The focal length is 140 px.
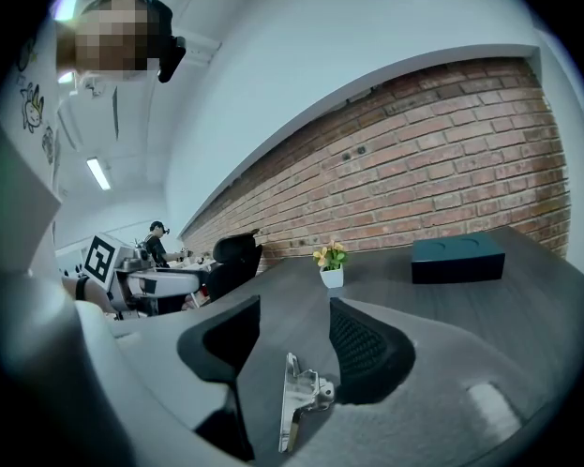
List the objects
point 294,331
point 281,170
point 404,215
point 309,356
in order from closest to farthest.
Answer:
point 309,356
point 294,331
point 404,215
point 281,170

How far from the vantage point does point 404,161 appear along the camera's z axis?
0.42 m

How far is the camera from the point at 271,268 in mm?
830

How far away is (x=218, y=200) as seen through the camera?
1.34 m

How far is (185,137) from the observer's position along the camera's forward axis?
1299mm

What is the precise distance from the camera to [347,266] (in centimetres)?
54.4

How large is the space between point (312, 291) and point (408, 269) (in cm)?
31.7

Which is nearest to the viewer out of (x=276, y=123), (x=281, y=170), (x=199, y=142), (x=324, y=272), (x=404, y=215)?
(x=324, y=272)

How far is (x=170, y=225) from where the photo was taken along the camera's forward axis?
118.91 inches

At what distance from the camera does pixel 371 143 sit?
0.47 m

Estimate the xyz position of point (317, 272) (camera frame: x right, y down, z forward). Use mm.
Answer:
(107, 165, 586)

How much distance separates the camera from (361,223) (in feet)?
1.98

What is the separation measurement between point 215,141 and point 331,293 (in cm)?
125.3

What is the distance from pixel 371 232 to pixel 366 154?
33.7 centimetres

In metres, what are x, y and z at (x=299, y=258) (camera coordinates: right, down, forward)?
(0.045, 0.151, 0.851)

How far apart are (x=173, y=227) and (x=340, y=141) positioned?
3.98m

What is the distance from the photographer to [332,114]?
1.705 feet

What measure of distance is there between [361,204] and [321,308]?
454 mm

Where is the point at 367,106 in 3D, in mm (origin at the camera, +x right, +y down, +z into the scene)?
(315, -527, 422)

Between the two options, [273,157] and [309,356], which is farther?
[273,157]

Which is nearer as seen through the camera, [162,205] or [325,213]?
[325,213]

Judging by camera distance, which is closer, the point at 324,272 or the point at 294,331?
the point at 294,331

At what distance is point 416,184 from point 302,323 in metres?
0.62
